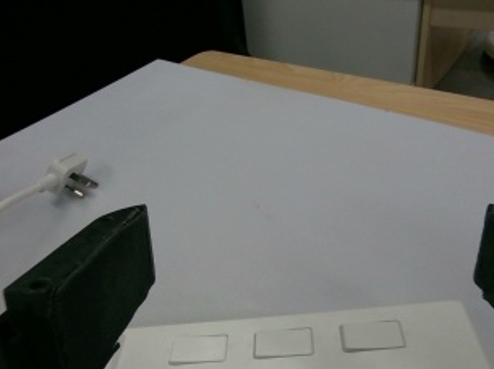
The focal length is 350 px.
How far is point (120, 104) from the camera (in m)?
0.475
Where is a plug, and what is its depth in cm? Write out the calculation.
Pixel: (65, 170)
Opposite edges: (60, 159), (75, 194)
Size in pixels = √((75 − 60)² + (194 − 159)²) = 38 px
Real size ≈ 3.6 cm
Distance = focal length × real size ÷ size in pixels = 350 × 3.6 ÷ 38 = 33.2 cm
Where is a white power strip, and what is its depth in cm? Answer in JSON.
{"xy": [405, 347], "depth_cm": 16.5}
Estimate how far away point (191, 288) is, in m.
0.237
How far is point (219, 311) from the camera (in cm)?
22.1
